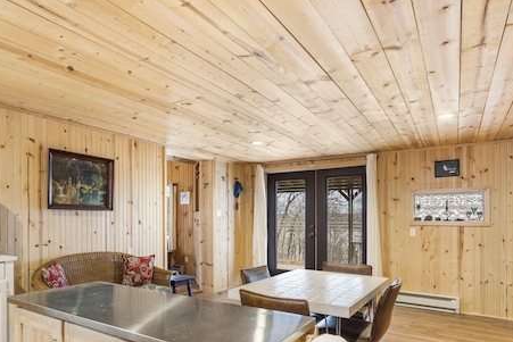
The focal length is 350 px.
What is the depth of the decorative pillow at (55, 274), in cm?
328.3
